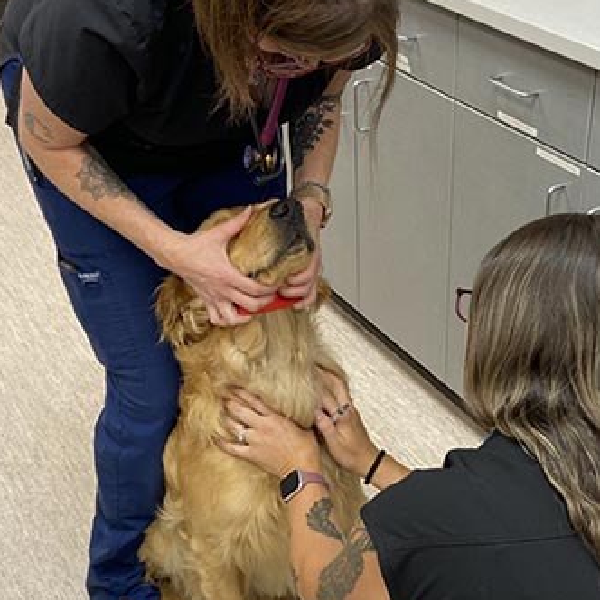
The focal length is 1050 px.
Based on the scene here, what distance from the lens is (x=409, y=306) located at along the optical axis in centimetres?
239

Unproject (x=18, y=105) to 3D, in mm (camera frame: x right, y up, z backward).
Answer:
(-362, 252, -1379)

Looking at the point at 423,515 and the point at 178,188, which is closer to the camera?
the point at 423,515

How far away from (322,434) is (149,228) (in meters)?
0.38

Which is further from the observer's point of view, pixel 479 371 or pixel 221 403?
pixel 221 403

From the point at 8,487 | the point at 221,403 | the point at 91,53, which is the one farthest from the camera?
the point at 8,487

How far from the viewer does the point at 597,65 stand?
1590 millimetres

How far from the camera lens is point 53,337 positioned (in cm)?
268

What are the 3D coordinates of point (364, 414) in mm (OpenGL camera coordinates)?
(145, -257, -2348)

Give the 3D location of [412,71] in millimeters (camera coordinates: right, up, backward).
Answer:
(229, 463, -2095)

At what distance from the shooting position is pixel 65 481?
221cm

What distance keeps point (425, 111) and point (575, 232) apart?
1180mm

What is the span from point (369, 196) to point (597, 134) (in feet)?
2.60

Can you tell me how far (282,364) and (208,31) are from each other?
0.51 m

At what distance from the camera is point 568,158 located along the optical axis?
1.76 metres

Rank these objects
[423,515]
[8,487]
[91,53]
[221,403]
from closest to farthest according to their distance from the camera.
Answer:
[423,515]
[91,53]
[221,403]
[8,487]

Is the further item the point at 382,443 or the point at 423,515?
the point at 382,443

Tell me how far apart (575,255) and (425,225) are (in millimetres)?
1281

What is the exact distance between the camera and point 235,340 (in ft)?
4.61

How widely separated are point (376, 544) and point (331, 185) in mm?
1693

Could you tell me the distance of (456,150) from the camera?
6.70 feet

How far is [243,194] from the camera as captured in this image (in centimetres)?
159

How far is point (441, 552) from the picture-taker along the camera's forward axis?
905mm
